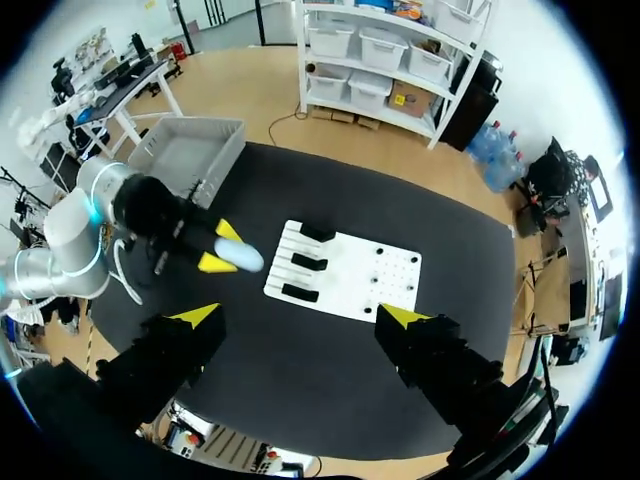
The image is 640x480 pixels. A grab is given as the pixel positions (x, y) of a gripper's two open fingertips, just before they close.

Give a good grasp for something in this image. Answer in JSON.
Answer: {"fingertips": [[306, 274], [311, 254]]}

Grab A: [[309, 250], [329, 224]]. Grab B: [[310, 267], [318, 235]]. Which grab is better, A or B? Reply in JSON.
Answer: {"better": "A", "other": "finger_hits_object"}

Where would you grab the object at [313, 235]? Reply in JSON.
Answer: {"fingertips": [[313, 253], [320, 222]]}

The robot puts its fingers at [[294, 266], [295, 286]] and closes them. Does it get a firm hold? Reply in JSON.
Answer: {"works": false, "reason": "finger_hits_object"}

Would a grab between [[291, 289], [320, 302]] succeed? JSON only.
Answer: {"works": false, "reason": "slips"}

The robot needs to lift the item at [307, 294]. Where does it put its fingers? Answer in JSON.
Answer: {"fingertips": [[297, 304], [303, 283]]}

